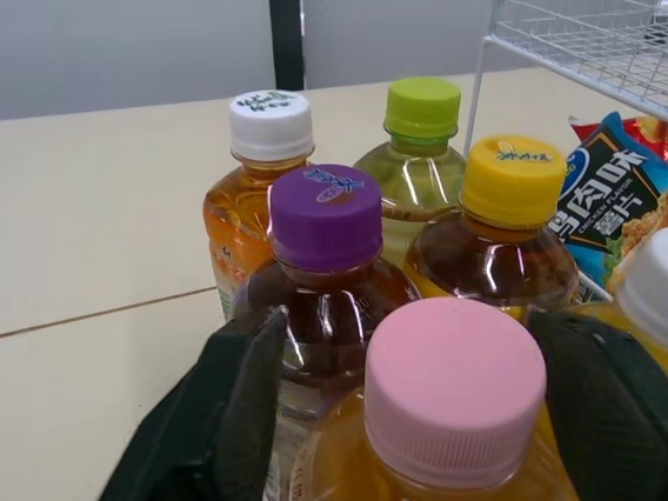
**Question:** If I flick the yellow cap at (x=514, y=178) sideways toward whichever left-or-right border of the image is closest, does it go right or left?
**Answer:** Right

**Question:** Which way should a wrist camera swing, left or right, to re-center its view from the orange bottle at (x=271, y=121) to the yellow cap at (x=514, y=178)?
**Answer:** Right

